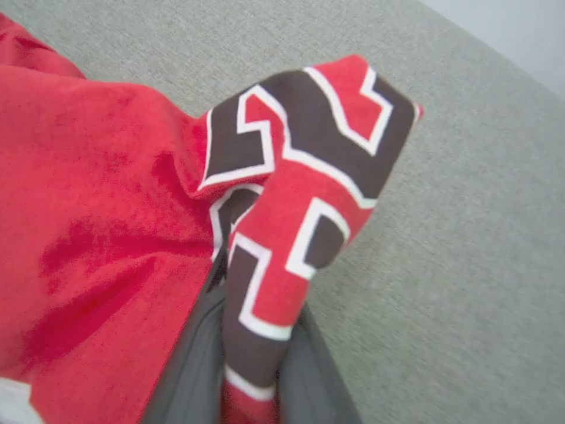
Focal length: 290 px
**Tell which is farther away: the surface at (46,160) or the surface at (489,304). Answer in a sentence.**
The surface at (489,304), it's more distant.

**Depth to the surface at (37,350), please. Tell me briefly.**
9.0 cm.

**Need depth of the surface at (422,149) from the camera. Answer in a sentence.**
The camera is 19.0 cm from the surface at (422,149).

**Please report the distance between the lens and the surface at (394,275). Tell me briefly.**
15.4 cm from the camera.

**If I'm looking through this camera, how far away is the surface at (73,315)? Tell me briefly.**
Looks like 9.1 cm.

